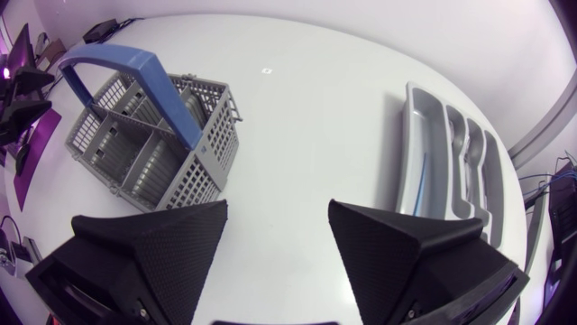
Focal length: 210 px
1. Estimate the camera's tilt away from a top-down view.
27 deg.
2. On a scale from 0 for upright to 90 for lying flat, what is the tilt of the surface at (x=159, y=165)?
3 deg.
